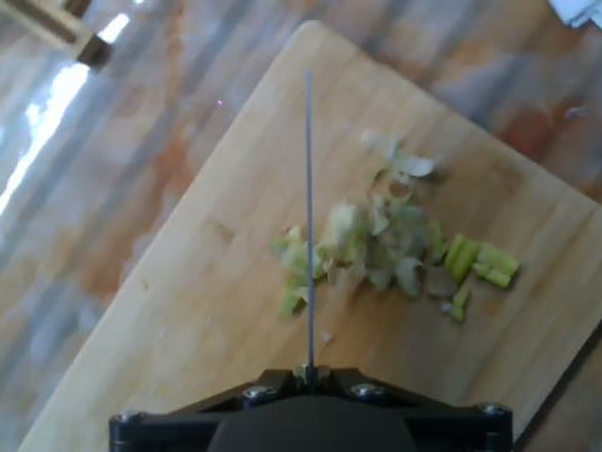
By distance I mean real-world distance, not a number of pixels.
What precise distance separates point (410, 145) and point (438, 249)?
0.200 feet

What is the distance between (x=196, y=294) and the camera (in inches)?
12.97

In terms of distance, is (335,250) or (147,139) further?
(147,139)

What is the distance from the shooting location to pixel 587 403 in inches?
12.87

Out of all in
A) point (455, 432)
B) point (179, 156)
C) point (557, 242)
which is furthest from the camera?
point (179, 156)

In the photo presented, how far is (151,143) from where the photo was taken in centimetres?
35.0

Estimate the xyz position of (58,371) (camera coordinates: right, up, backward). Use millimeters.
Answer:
(-148, -89, -356)

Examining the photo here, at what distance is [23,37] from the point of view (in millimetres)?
356

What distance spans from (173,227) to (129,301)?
50 mm

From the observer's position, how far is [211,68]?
0.35 m

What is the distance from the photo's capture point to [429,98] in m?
0.32

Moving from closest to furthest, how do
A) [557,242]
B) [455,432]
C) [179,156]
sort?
1. [455,432]
2. [557,242]
3. [179,156]

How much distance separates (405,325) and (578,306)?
0.10 m

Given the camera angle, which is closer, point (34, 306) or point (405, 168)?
point (405, 168)

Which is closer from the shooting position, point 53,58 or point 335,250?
point 335,250

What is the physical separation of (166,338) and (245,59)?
0.563 feet

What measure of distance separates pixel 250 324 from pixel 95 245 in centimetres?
10.9

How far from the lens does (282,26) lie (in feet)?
1.12

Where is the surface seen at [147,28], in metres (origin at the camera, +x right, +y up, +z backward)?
(-0.093, 0.120, -0.349)

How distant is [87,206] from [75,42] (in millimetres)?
98

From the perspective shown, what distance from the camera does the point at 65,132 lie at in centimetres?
35.5

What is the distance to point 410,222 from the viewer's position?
0.32 metres

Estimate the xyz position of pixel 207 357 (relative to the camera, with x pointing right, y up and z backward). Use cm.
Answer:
(-5.4, -7.5, -32.9)
